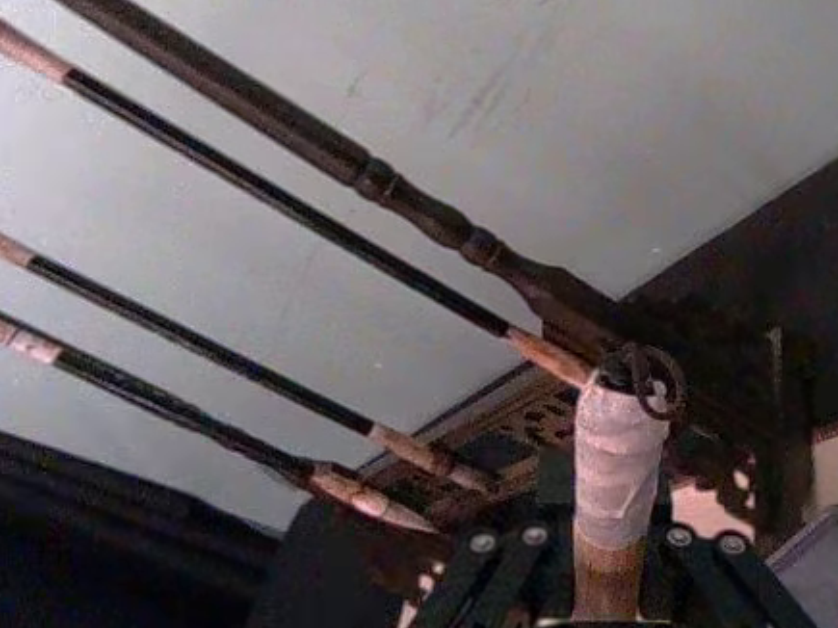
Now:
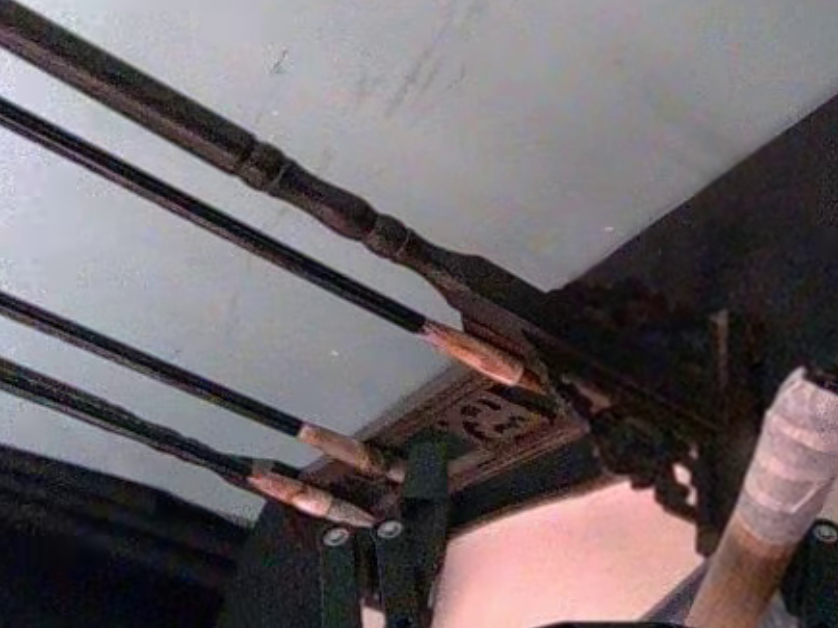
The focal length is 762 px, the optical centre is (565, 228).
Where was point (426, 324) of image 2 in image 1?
[510, 329]
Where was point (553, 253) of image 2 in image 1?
[604, 270]
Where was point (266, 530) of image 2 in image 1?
[299, 537]
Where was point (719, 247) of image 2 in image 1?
[767, 270]
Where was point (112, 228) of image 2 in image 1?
[176, 236]
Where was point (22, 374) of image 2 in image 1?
[108, 369]
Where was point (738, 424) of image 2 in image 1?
[793, 434]
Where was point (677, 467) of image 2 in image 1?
[736, 472]
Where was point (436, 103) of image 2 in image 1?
[499, 125]
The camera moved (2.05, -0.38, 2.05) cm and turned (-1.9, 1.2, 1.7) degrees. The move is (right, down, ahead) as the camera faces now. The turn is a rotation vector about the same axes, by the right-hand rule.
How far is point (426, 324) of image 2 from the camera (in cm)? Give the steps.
Match in image 1: (510, 329)
Lens distortion: small
With the camera's turn undone = (510, 329) rotated by (1.9, -1.2, -1.7) degrees = (497, 305)
Disparity in x = 497 - 426 = 71 px
Pixels from centre = 497 - 565 = -68 px
Depth = (focal length * move right - pixels from centre * move ahead) / disparity = (762 * 2.05 - (-68) * 2.05) / 71 = (1562.1 - (-139.4)) / 71 = 1701.5 / 71 = 24.0 cm
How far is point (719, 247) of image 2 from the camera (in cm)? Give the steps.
Match in image 1: (767, 270)
Lens distortion: small
With the camera's turn undone = (767, 270) rotated by (1.9, -1.2, -1.7) degrees = (751, 239)
Disparity in x = 751 - 719 = 32 px
Pixels from centre = 751 - 565 = 186 px
Depth = (focal length * move right - pixels from centre * move ahead) / disparity = (762 * 2.05 - 186 * 2.05) / 32 = (1562.1 - 381.3) / 32 = 1180.8 / 32 = 36.9 cm
